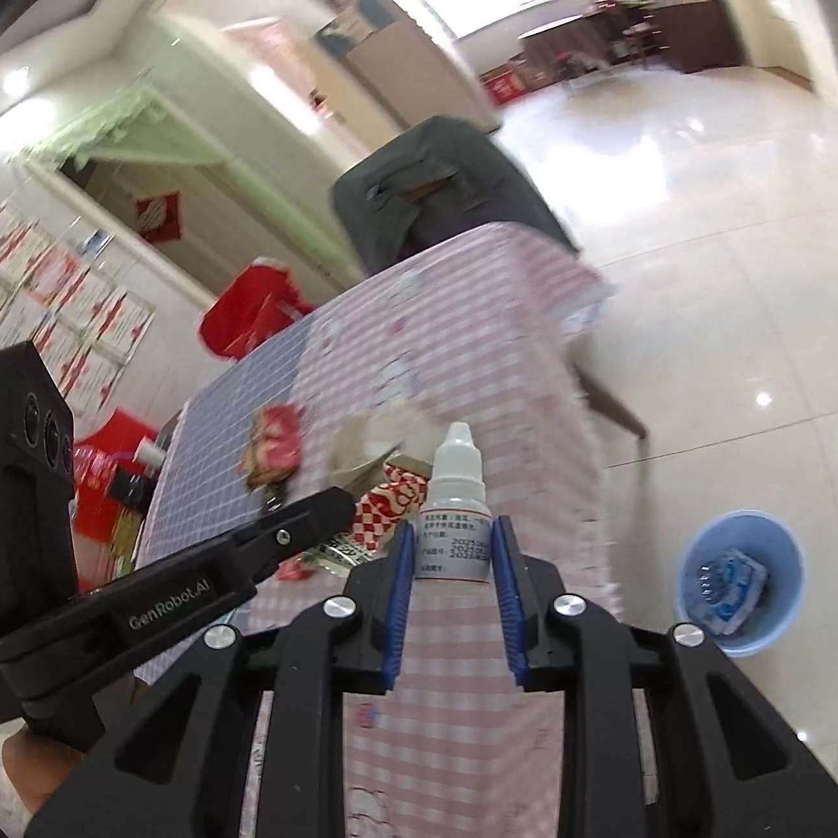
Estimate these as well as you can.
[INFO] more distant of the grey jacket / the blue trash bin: the grey jacket
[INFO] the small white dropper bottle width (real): 1.9 cm
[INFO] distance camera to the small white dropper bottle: 12.1 cm
